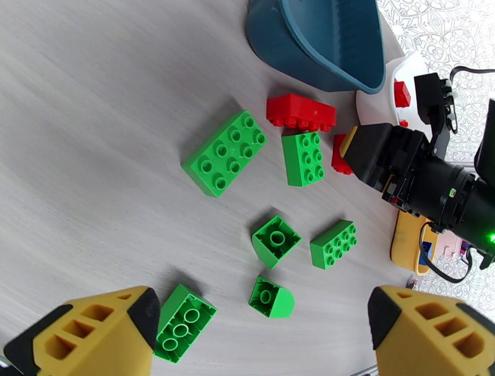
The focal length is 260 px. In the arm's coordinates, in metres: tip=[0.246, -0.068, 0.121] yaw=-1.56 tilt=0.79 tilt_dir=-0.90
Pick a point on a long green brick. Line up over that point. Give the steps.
Long green brick: pixel (336, 242)
Going straight down, the gripper lands at: (160, 244)
Gap right in the picture ≈ 0.186 m
Gap up in the picture ≈ -0.023 m
Picture right, in the arm's axes = (cos(yaw), sin(yaw)) = (cos(-1.56), sin(-1.56)) = (0.011, -1.000)
Picture up, in the arm's axes = (-sin(yaw), cos(yaw)) = (1.000, 0.011)
Move = gap right · picture right + gap up · picture up = 0.186 · (0.011, -1.000) + (-0.023) · (1.000, 0.011) = (-0.021, -0.186) m
Target = tip + move = (0.246, -0.068) + (-0.021, -0.186) = (0.225, -0.254) m
Distance to move = √((-0.021)² + (-0.186)²) = 0.187 m
Lined up before moving (within 0.02 m)? 0.187 ≥ 0.02, so no
